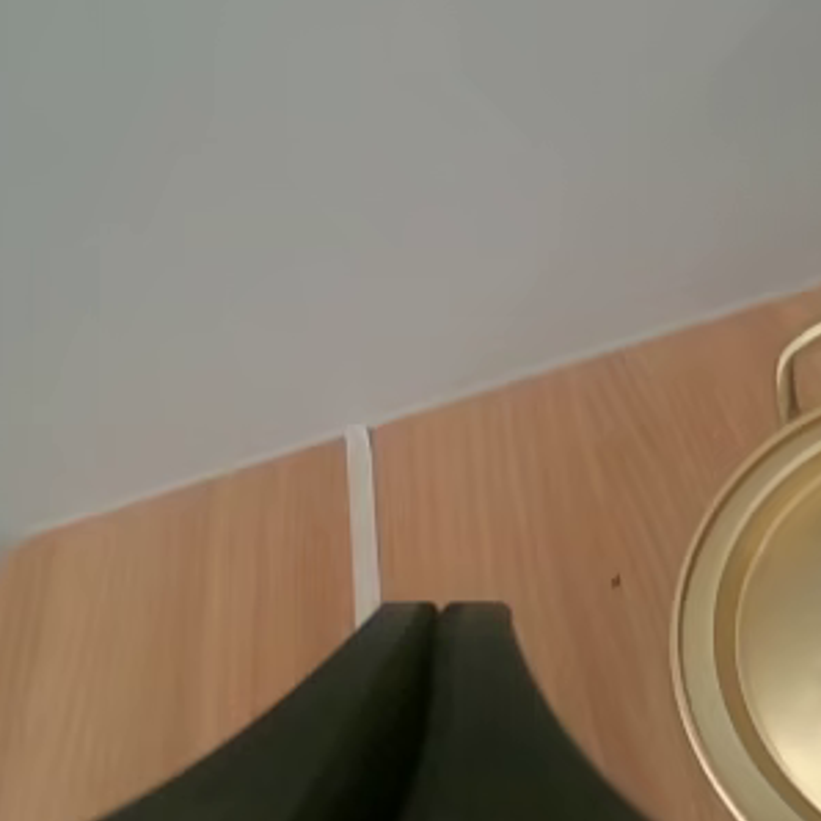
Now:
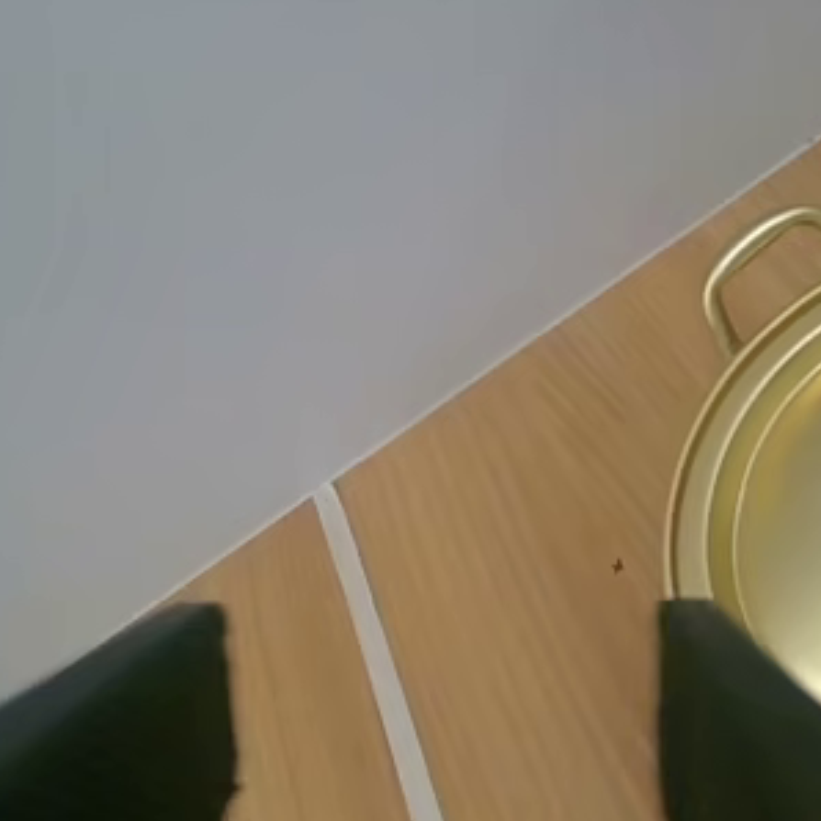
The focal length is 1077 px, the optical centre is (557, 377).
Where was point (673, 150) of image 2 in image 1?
[778, 222]
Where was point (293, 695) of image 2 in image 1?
[277, 609]
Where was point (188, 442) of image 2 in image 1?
[255, 348]
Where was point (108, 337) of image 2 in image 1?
[223, 231]
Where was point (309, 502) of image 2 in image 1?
[341, 439]
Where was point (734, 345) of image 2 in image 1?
[792, 412]
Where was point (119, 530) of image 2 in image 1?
[162, 409]
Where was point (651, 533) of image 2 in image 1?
[655, 560]
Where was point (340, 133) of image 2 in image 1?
[493, 115]
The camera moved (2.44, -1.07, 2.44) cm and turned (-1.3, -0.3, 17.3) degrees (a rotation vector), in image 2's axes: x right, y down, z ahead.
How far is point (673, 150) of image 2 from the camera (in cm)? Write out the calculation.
Same point in image 1: (778, 222)
Lens distortion: small
With the camera's turn undone = (778, 222) rotated by (1.3, 0.3, -17.3) degrees = (725, 137)
Parallax in x = 725 - 673 = 52 px
Pixels from centre = 725 - 557 = 168 px
Depth = (focal length * move right - pixels from centre * move ahead) / parallax = (1077 * 2.44 - 168 * 2.44) / 52 = (2627.88 - 409.92) / 52 = 2217.96 / 52 = 42.7 cm
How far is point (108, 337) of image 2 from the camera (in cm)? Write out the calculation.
Same point in image 1: (223, 231)
Lens distortion: small
With the camera's turn undone = (223, 231) rotated by (1.3, 0.3, -17.3) degrees = (196, 312)
Parallax in x = 196 - 108 = 88 px
Pixels from centre = 196 - 557 = -361 px
Depth = (focal length * move right - pixels from centre * move ahead) / parallax = (1077 * 2.44 - (-361) * 2.44) / 88 = (2627.88 - (-880.84)) / 88 = 3508.72 / 88 = 39.9 cm
